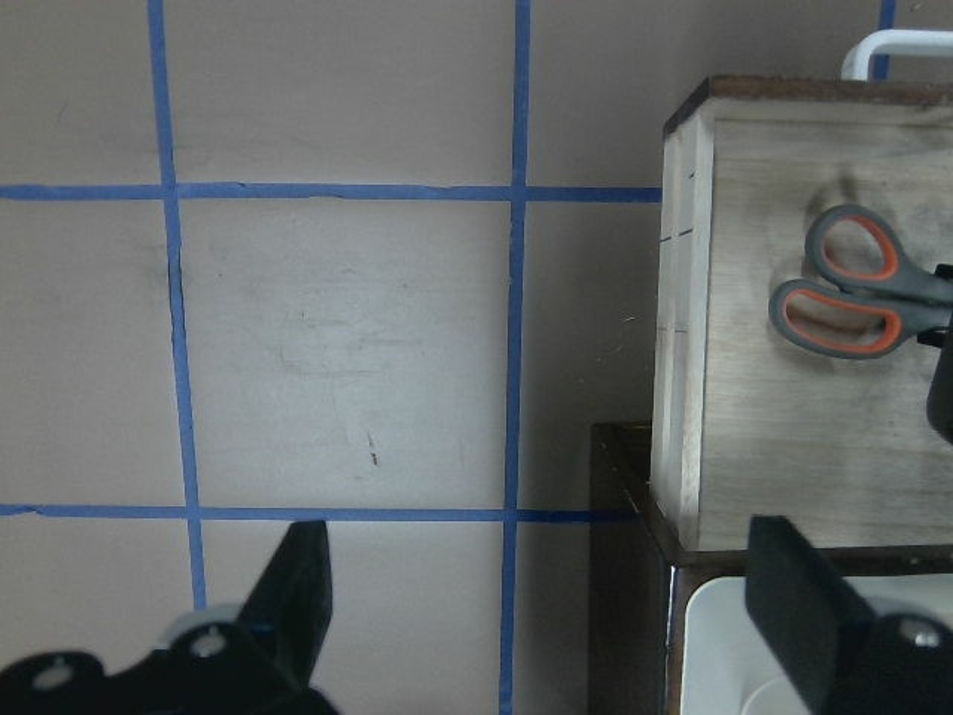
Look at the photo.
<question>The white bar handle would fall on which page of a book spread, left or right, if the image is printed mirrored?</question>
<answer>left</answer>
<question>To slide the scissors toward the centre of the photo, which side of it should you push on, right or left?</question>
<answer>right</answer>
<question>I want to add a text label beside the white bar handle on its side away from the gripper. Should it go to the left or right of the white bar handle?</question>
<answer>right</answer>
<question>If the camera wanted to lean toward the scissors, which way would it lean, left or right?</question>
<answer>right</answer>
